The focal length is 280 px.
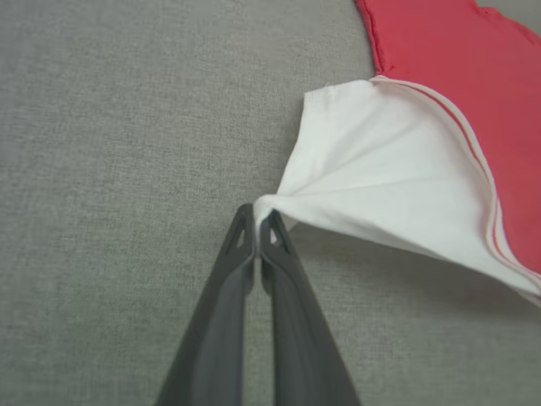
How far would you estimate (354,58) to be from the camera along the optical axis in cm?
20.8

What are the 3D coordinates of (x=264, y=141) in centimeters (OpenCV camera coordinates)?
(-0.4, -3.5, 15.6)

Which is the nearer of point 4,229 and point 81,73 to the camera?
point 4,229

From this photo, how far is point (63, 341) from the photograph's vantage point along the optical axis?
0.10 m

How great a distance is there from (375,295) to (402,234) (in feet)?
0.12

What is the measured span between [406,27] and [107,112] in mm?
262

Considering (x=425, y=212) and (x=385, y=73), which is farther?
(x=385, y=73)

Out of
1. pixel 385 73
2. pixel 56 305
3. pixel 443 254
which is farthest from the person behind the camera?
pixel 385 73

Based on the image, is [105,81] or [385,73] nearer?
[105,81]

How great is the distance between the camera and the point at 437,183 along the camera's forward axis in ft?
0.57

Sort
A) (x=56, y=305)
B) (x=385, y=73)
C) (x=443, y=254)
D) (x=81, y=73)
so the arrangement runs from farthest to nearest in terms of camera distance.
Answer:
(x=385, y=73), (x=443, y=254), (x=81, y=73), (x=56, y=305)

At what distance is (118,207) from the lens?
12.2cm

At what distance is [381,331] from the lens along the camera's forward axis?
0.469 feet

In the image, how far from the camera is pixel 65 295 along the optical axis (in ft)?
0.35

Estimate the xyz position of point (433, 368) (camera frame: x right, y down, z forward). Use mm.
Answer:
(83, 85, 146)

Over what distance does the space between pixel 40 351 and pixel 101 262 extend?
0.04 m

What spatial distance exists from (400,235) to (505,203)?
107 millimetres

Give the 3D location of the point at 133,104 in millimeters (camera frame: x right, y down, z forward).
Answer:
(-74, -54, 141)

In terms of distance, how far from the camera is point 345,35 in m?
0.22

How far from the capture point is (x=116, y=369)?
105 millimetres

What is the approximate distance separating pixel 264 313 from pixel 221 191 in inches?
2.43

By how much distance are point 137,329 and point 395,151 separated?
167mm

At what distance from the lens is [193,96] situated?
153 millimetres
